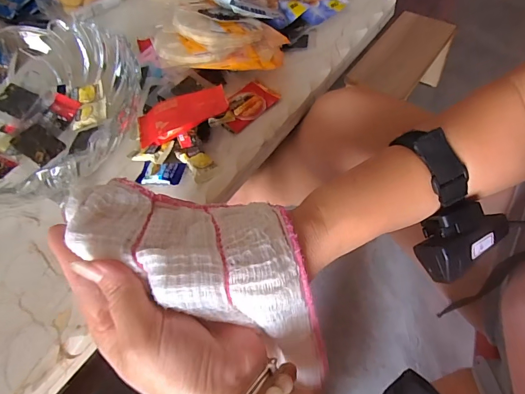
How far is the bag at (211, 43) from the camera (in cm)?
45.6
